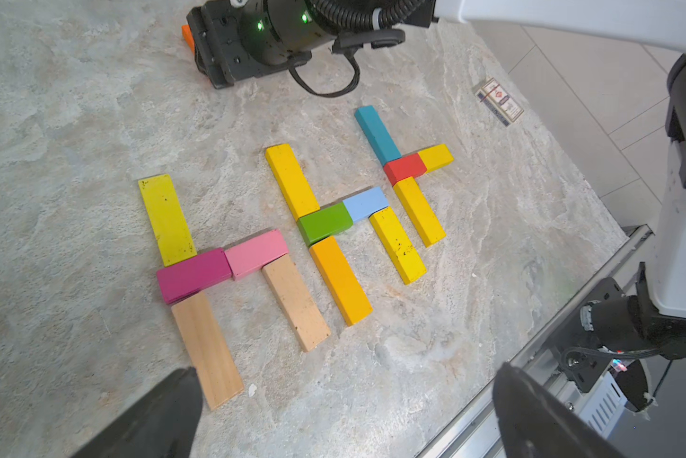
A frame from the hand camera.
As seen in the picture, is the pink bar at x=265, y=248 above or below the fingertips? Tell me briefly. The pink bar at x=265, y=248 appears above the fingertips in the picture.
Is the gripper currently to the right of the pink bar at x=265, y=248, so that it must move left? Yes.
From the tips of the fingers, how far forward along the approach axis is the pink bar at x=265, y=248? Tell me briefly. Approx. 20.9 centimetres.
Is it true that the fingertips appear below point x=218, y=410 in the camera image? No.
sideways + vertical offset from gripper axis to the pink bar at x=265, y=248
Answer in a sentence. Shift 8.6 centimetres to the left and 10.4 centimetres down.
